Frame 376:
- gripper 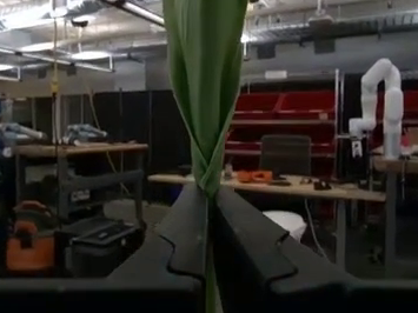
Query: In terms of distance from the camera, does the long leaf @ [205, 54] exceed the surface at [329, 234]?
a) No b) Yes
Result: a
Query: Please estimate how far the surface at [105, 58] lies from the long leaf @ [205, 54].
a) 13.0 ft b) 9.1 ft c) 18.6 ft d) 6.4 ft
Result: c
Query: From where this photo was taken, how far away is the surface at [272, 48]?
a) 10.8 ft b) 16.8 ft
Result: b
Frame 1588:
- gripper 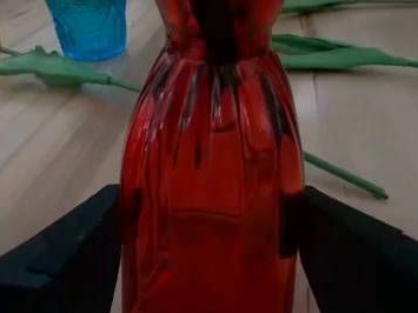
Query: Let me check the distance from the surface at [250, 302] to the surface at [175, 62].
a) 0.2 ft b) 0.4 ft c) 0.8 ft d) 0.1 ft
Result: a
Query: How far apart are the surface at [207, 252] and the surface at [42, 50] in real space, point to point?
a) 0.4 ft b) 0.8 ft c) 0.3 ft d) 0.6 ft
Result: b
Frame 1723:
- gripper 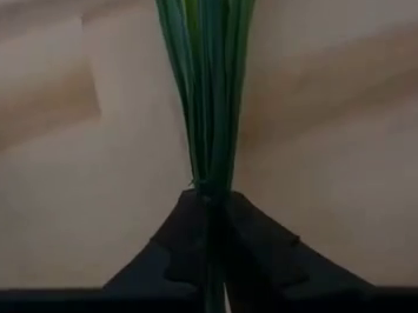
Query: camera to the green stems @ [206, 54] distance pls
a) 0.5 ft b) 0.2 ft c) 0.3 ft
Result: c
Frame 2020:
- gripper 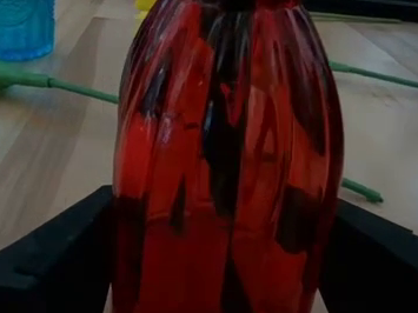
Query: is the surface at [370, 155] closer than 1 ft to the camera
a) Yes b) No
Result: a
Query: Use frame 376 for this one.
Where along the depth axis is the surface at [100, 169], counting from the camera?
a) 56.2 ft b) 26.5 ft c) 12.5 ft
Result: c
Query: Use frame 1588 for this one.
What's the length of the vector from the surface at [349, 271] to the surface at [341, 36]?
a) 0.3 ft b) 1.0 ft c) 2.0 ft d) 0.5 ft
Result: b
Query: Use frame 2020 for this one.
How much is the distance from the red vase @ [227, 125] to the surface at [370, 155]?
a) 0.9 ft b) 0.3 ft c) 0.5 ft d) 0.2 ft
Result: c
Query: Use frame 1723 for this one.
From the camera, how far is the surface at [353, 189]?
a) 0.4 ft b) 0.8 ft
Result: a
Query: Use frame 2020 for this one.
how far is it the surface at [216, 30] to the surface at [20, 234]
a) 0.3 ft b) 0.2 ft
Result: a
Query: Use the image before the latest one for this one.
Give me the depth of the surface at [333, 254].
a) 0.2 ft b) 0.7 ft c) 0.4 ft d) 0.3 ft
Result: c
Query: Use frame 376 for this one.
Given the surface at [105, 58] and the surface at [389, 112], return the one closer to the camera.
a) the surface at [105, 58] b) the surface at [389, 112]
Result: b
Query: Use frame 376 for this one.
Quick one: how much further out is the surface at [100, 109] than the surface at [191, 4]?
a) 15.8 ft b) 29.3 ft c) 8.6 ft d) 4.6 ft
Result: a
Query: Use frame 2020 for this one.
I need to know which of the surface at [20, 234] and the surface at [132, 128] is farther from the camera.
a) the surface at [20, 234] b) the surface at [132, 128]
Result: a
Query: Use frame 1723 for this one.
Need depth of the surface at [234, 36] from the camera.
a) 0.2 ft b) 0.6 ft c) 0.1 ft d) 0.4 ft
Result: d
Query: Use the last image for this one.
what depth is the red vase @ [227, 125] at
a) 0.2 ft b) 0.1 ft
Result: a
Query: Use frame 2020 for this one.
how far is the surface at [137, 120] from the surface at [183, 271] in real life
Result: 0.1 ft.
